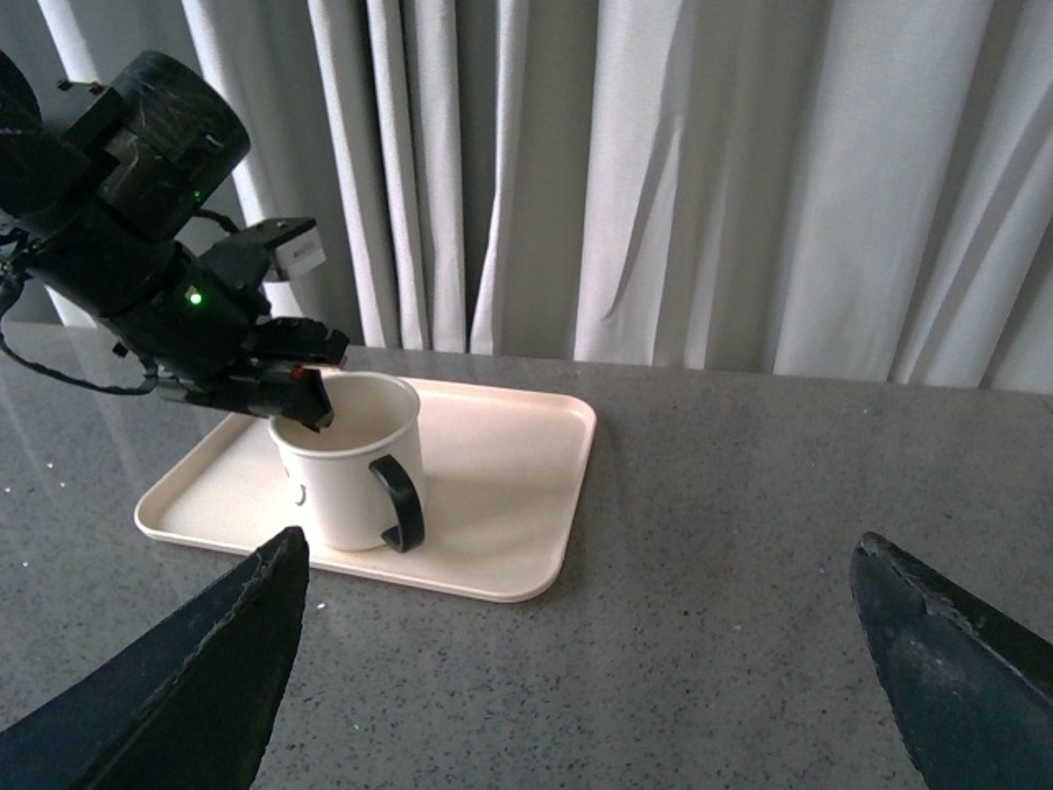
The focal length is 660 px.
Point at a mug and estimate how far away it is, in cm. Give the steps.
Position in the image: (356, 473)
Edges: (285, 469), (419, 458)
Apparent size = √((419 - 285)² + (469 - 458)²) = 134 px
Actual size ≈ 8.1 cm
Depth = focal length × actual size / apparent size = 660 × 8.1 / 134 = 39.9 cm
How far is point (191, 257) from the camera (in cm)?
32.9
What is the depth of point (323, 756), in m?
0.316
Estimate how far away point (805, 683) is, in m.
0.344
